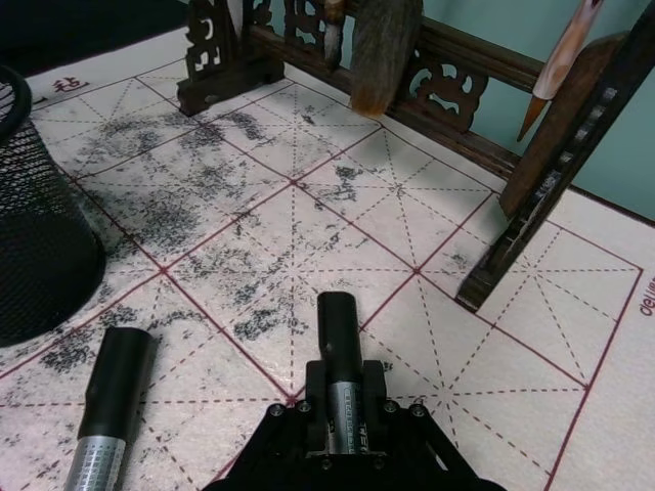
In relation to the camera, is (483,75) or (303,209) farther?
(303,209)

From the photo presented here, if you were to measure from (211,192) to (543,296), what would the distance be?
209mm

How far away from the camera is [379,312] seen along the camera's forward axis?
21.0 cm

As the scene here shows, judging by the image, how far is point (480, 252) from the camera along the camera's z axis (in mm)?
242

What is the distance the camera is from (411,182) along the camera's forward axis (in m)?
0.280

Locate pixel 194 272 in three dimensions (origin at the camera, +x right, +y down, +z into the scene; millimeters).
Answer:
(-71, 15, 219)

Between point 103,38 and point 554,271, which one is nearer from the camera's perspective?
point 554,271

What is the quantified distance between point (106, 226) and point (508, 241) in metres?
0.222

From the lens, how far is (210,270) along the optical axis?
0.220 meters

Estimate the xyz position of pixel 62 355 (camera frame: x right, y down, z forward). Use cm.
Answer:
(-12.1, 5.1, 18.5)

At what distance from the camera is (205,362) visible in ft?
0.615

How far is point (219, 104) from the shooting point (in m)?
0.328

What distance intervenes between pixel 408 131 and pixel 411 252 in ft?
0.411

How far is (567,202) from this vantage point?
27.9 centimetres

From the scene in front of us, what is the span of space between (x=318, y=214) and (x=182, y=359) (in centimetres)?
11.6

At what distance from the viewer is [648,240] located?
259 mm

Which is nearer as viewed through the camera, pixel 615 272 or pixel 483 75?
pixel 483 75
